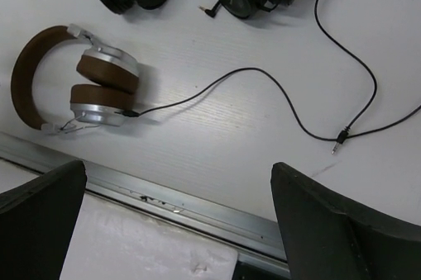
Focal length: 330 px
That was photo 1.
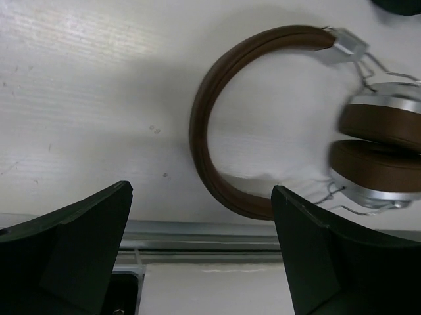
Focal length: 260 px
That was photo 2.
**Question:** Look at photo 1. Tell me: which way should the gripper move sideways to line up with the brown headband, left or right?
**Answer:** left

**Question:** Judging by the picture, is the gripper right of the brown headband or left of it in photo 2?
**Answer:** left

